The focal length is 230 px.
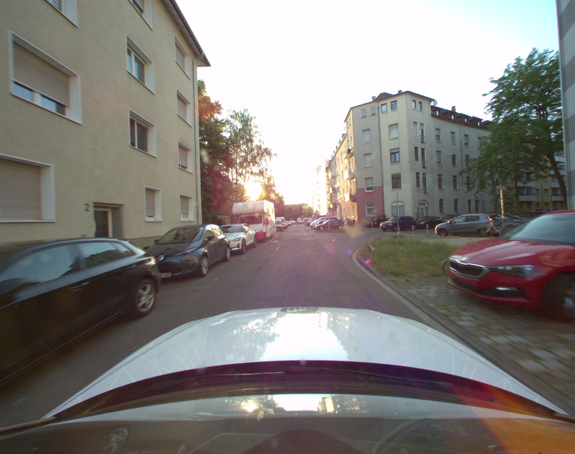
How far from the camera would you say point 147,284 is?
4269 millimetres

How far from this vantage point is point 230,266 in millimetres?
8578

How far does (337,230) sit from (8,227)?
83.5 feet

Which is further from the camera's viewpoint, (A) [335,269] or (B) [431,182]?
(B) [431,182]

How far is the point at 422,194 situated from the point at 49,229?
114ft

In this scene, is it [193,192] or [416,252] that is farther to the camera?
[193,192]

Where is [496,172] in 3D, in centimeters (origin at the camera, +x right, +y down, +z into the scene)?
(1666, -426, 1775)

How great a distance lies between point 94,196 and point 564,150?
21987 mm

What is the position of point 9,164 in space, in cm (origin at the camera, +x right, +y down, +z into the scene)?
(-696, -157, 612)

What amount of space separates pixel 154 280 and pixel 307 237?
1631 cm

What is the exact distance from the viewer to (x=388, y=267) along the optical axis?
6.56 m

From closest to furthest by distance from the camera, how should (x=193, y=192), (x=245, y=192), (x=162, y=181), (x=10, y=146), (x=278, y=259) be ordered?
(x=10, y=146), (x=278, y=259), (x=162, y=181), (x=193, y=192), (x=245, y=192)

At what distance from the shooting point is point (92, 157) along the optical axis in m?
8.13

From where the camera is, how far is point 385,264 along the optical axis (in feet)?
22.5

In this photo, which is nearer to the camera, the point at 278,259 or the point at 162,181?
the point at 278,259

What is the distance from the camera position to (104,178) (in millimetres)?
8596

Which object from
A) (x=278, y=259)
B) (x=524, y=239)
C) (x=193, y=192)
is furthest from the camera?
(x=193, y=192)

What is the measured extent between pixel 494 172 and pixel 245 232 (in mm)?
23806

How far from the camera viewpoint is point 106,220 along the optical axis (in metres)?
9.44

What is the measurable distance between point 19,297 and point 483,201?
49.1 m

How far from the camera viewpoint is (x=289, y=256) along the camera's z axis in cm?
1024

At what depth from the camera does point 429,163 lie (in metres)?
31.4

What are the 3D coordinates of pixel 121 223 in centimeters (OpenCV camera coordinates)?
(-651, -17, 952)
